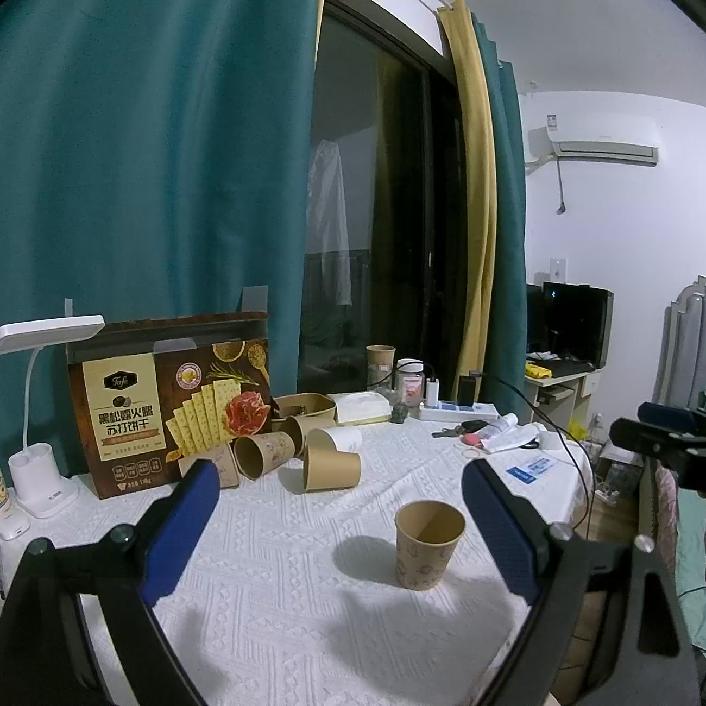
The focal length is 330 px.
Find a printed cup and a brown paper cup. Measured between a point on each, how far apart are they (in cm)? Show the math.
Printed cup: at (332, 469), depth ≈ 47.8 cm
Brown paper cup: at (429, 525), depth ≈ 33.3 cm
Offset in the image plane ≈ 11.3 cm
Depth offset = 47.8 − 33.3 = 14.5 cm
Straight-line distance = √(offset in the image plane² + depth offset²) = √(11.3² + 14.5²) = 18.4 cm
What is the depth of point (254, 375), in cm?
55.0
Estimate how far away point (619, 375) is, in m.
1.576
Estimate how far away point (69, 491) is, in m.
0.374
